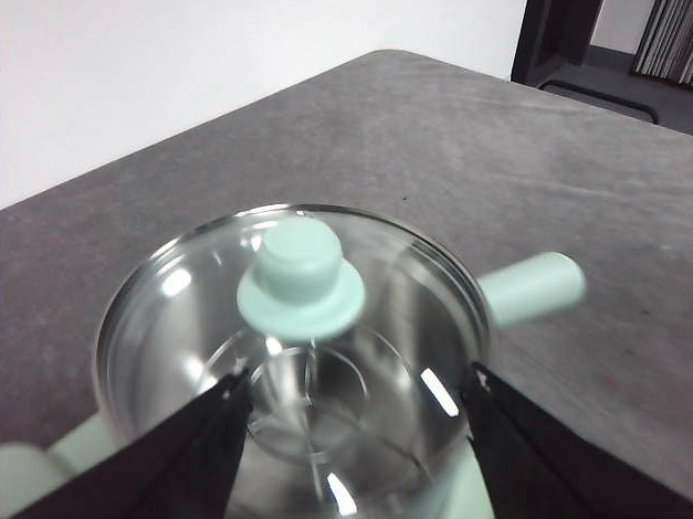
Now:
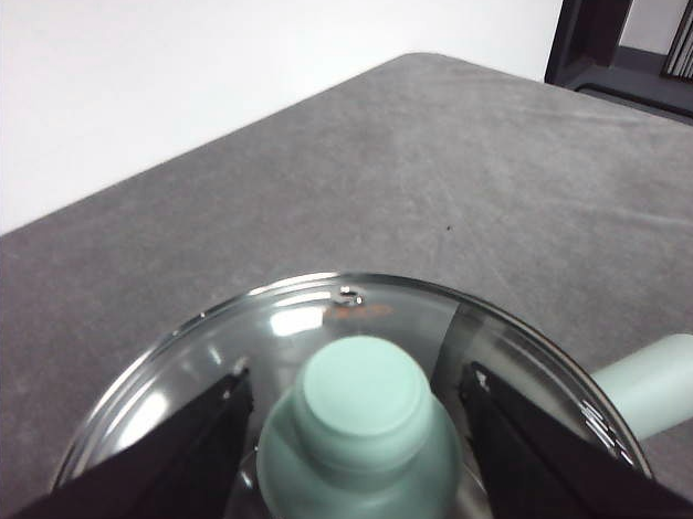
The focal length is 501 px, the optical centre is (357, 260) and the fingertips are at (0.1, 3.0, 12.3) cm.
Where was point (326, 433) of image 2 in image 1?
[277, 262]
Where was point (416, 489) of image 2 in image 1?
[334, 306]
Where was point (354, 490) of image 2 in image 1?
[295, 303]
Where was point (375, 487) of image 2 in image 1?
[308, 299]
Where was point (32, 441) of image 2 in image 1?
[54, 359]
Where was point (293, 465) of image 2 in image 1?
[261, 296]
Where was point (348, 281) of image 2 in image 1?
[303, 208]
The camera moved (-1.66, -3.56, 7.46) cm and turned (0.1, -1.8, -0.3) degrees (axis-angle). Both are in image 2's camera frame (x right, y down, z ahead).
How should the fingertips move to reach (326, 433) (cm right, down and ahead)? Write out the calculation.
Same point in image 1: (277, 262)
Lens distortion: small
With the camera's turn undone = (277, 262) rotated by (-0.1, 1.8, 0.3) degrees = (293, 262)
Shift in y = 262 - 433 = -171 px
Pixels from centre = 262 - 260 = 2 px
Depth = (focal length * move down - pixels from centre * move ahead) / shift = (501 * (-3.56) - 2 * 7.46) / (-171) = (-1783.56 - 14.92) / (-171) = -1798.48 / (-171) = 10.5 cm
Right of the camera = (x - centre x) * depth / focal length = (326 - 357) * 10.5 / 501 = -0.6 cm
Down from the camera = (y - centre y) * depth / focal length = (433 - 260) * 10.5 / 501 = 3.6 cm
Offset = (right, down, depth) - fingertips = (-0.6, 3.6, 10.5) - (0.1, 3.0, 12.3) = (-0.7, 0.6, -1.8) cm
Between the fingers? yes
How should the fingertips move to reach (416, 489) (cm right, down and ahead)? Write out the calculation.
Same point in image 1: (334, 306)
Lens distortion: small
With the camera's turn undone = (334, 306) rotated by (-0.1, 1.8, 0.3) degrees = (350, 307)
Shift in y = 307 - 489 = -182 px
Pixels from centre = 307 - 260 = 47 px
Depth = (focal length * move down - pixels from centre * move ahead) / shift = (501 * (-3.56) - 47 * 7.46) / (-182) = (-1783.56 - 350.62) / (-182) = -2134.18 / (-182) = 11.7 cm
Right of the camera = (x - centre x) * depth / focal length = (416 - 357) * 11.7 / 501 = 1.4 cm
Down from the camera = (y - centre y) * depth / focal length = (489 - 260) * 11.7 / 501 = 5.3 cm
Offset = (right, down, depth) - fingertips = (1.4, 5.3, 11.7) - (0.1, 3.0, 12.3) = (1.3, 2.3, -0.6) cm
Between the fingers? no
